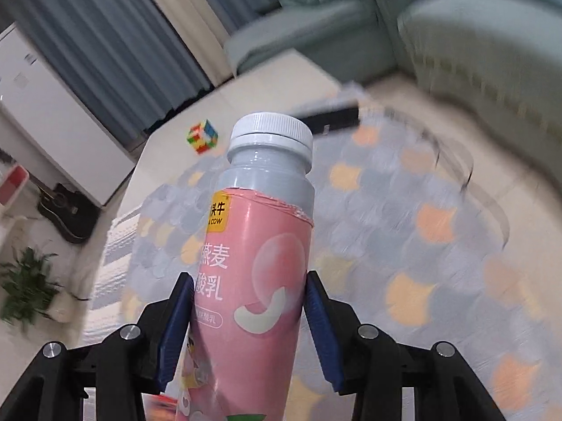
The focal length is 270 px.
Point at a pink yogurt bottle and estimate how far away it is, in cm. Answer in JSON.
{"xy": [242, 341], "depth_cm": 9.0}
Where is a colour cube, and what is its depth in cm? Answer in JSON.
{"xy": [202, 137], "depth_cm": 64.1}
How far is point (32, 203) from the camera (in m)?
1.512
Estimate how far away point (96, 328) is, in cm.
45.1
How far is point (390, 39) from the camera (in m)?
0.939
